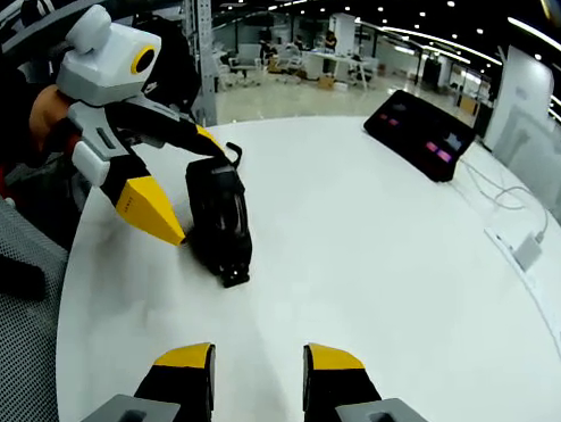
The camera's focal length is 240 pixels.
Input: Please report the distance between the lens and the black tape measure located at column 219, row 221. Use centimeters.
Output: Estimated at 19 cm.
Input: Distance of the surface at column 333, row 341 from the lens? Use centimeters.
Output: The depth is 17 cm.
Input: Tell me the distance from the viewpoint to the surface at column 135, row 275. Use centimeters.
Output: That's 20 cm.
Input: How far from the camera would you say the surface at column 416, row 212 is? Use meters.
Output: 0.30 m from the camera.
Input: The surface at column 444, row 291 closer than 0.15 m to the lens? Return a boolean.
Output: false
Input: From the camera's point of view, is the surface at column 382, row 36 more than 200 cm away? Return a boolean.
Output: true
